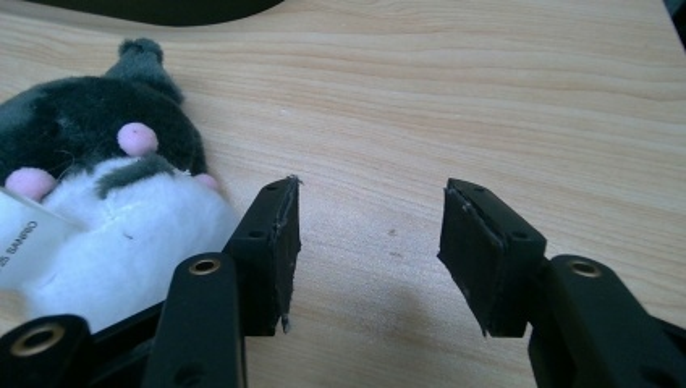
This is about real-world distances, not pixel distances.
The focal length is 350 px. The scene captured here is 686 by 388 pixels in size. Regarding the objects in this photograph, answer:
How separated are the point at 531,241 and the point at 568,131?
0.121m

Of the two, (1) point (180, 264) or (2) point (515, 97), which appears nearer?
(1) point (180, 264)

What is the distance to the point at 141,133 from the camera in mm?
101

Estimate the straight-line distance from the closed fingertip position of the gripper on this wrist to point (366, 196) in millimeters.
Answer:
31

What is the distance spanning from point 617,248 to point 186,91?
0.200m

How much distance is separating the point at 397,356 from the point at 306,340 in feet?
0.096

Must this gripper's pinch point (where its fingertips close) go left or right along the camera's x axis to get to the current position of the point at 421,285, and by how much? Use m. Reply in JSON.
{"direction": "right", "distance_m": 0.019}

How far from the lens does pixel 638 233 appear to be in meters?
0.135

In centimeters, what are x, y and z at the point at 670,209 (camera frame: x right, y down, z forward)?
(13.3, 0.6, 14.0)

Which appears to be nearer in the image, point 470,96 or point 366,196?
point 366,196

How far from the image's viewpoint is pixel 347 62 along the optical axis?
0.616 ft

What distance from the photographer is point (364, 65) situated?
0.612 ft

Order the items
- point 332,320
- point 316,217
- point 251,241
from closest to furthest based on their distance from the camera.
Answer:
1. point 251,241
2. point 332,320
3. point 316,217

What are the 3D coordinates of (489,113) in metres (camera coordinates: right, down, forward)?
(0.071, -0.039, 0.168)

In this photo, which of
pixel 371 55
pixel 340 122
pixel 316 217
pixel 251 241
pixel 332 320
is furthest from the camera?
pixel 371 55

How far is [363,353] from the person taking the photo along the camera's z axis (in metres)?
0.112

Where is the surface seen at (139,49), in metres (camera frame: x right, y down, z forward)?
(-0.082, -0.060, 0.142)

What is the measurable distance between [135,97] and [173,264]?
0.215 feet

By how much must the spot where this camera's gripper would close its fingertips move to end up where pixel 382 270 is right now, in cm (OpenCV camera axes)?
(0.6, 1.9, 1.4)

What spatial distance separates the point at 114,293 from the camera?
74 millimetres

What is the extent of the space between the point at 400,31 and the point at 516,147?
98mm

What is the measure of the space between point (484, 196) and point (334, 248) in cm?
6.0

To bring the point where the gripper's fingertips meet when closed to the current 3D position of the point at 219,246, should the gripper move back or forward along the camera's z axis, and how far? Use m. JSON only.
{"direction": "back", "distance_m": 0.027}

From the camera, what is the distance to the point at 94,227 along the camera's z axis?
77mm

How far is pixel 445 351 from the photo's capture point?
0.112 meters

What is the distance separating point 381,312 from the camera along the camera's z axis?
0.118 meters
